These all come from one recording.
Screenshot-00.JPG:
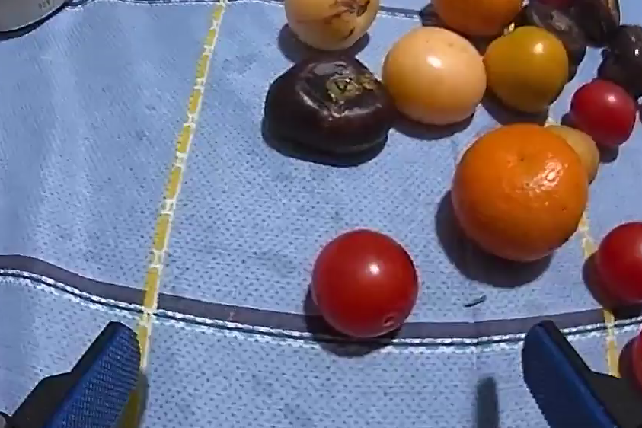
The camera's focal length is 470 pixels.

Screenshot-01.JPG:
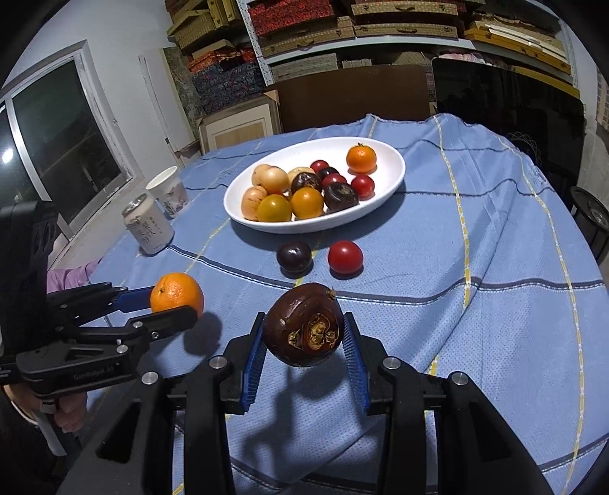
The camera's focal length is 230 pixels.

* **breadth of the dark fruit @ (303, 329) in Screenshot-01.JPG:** 4.0 cm
